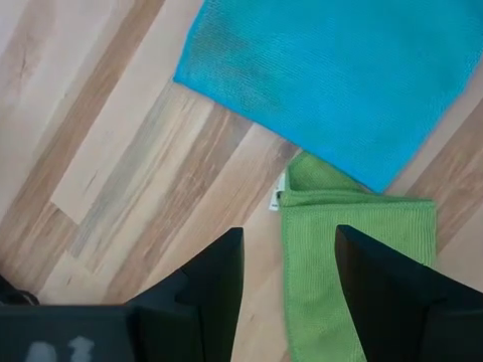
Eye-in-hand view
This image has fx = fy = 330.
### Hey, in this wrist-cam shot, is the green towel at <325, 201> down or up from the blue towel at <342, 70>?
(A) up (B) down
(B) down

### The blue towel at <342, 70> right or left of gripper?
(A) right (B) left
(A) right

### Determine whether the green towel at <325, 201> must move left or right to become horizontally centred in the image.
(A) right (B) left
(B) left

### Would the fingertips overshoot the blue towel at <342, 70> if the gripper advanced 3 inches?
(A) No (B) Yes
(A) No

